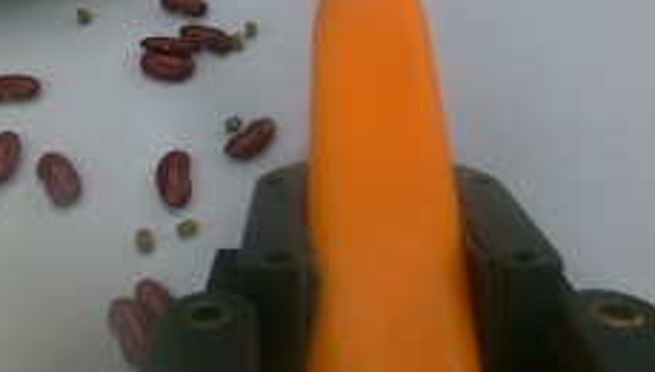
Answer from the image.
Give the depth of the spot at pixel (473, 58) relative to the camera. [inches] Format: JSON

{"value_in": 8.0}

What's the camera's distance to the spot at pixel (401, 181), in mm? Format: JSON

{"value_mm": 83}

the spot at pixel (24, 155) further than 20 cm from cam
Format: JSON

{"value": false}

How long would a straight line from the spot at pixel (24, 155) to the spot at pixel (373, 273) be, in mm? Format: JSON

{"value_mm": 123}

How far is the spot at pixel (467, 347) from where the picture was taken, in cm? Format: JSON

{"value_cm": 7.6}

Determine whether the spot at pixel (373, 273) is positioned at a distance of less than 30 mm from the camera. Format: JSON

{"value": false}

